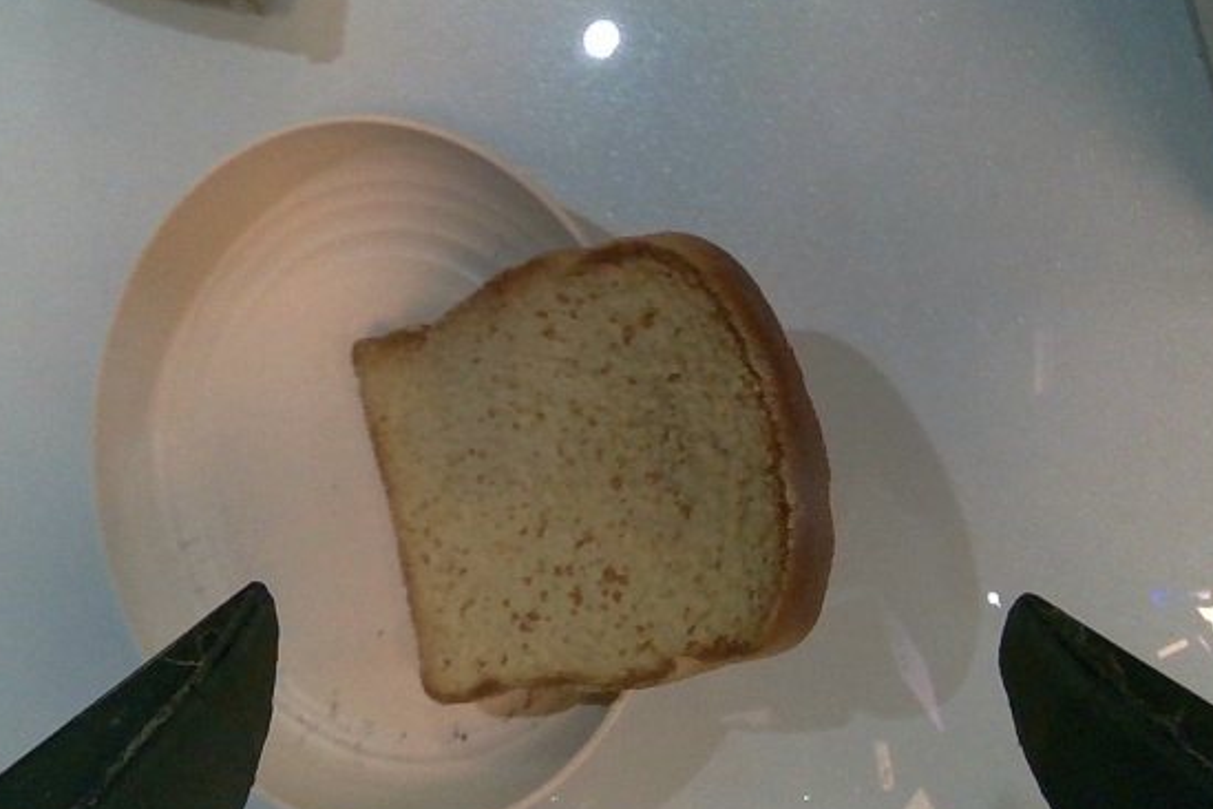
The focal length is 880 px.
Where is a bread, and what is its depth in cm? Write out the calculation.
Position in the image: (597, 436)
Edge pixels: (555, 252), (648, 684)
Apparent size = √((648 - 555)² + (684 - 252)²) = 442 px
True size ≈ 10.5 cm
Distance = focal length · true size / apparent size = 880 · 10.5 / 442 = 20.9 cm
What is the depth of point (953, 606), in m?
0.23
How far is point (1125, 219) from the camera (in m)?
0.21
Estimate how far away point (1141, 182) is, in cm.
21.0
